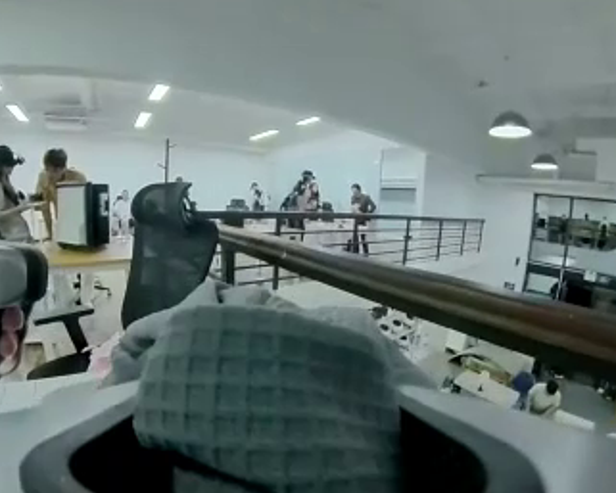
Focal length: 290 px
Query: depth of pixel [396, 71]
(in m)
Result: Approximately 3.352 meters
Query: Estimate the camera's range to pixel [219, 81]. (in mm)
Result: Approximately 2343 millimeters
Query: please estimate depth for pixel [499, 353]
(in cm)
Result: Approximately 594.3 centimeters
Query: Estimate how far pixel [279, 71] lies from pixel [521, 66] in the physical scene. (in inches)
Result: Approximately 125.0 inches
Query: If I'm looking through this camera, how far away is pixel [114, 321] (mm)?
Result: Approximately 2332 millimeters
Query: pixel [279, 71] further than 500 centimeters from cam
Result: No
